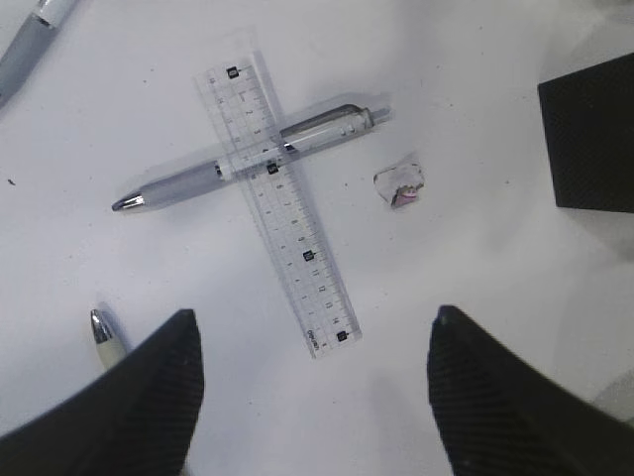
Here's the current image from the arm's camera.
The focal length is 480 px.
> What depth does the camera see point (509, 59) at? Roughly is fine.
It's 0.27 m away.
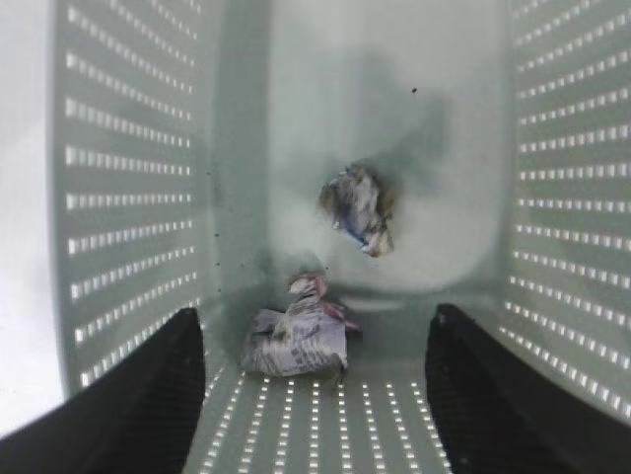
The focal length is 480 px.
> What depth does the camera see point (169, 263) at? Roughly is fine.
It's 0.18 m away.
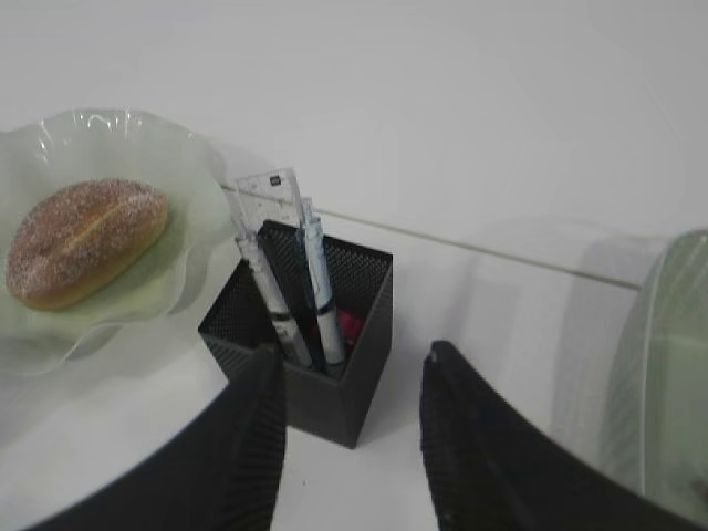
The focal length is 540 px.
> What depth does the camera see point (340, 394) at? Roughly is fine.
It's 0.24 m away.
